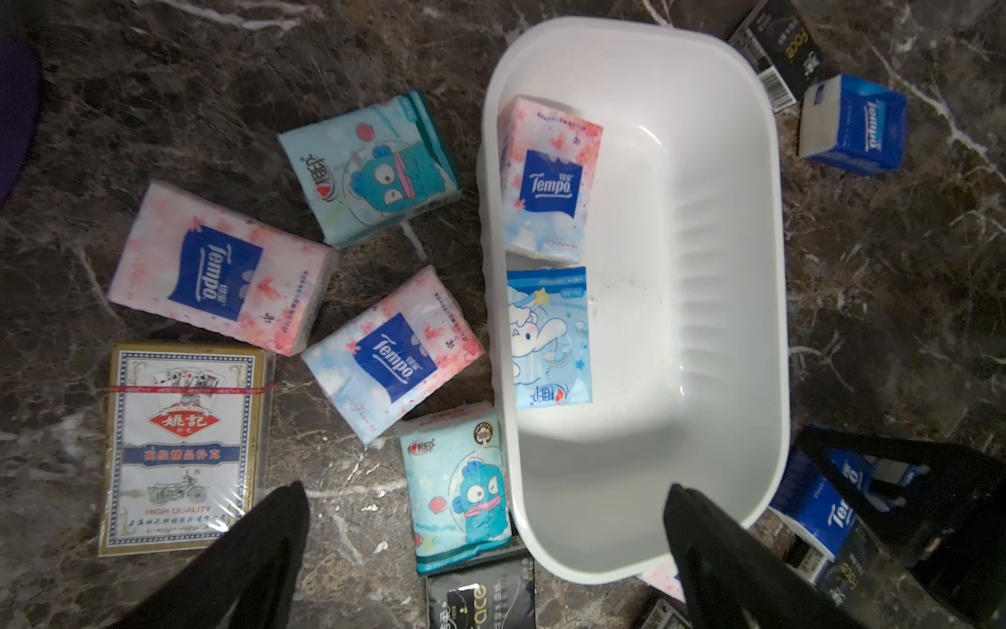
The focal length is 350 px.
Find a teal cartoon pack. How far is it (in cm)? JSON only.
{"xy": [375, 169], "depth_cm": 17.0}
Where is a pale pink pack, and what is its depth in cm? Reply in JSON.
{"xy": [211, 269], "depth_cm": 15.2}
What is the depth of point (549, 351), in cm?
19.1
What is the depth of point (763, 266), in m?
0.197
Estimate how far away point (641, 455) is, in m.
0.232
